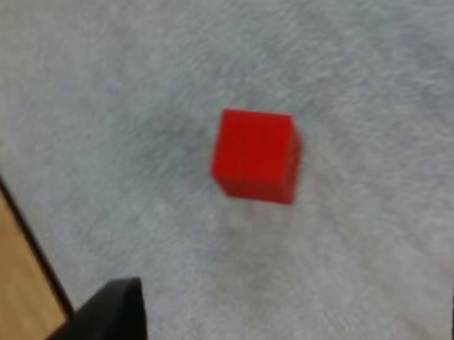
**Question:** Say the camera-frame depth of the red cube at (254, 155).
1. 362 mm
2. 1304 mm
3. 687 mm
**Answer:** 1

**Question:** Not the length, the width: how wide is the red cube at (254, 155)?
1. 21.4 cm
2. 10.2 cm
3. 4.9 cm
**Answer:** 3

